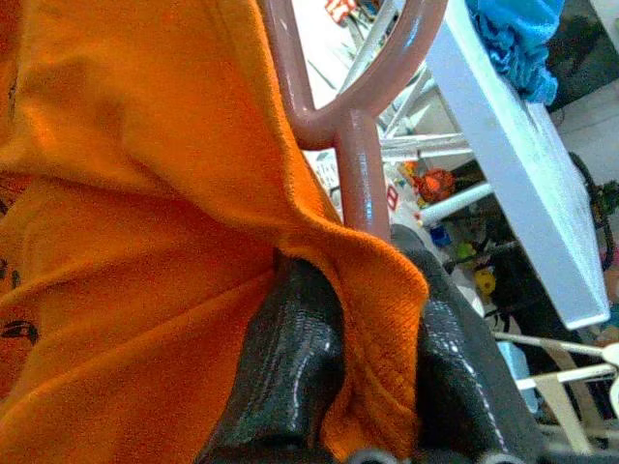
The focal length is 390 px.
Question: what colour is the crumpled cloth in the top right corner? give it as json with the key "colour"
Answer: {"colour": "blue"}

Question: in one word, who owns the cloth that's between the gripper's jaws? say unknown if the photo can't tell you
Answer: unknown

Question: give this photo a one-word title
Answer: fabric

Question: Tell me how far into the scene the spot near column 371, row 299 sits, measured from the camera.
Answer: 5.9 cm

